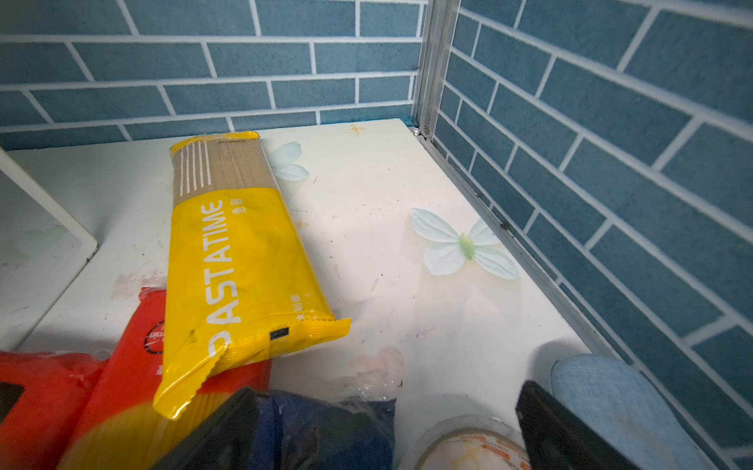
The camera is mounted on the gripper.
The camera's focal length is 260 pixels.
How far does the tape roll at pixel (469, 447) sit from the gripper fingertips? The tape roll at pixel (469, 447) is 88 mm away.
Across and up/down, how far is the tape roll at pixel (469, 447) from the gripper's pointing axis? Aligning the claw with the tape roll at pixel (469, 447) in the gripper frame takes 49 mm to the right and 70 mm down.
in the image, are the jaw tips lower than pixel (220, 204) Yes.
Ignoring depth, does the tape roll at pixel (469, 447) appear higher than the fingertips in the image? No.
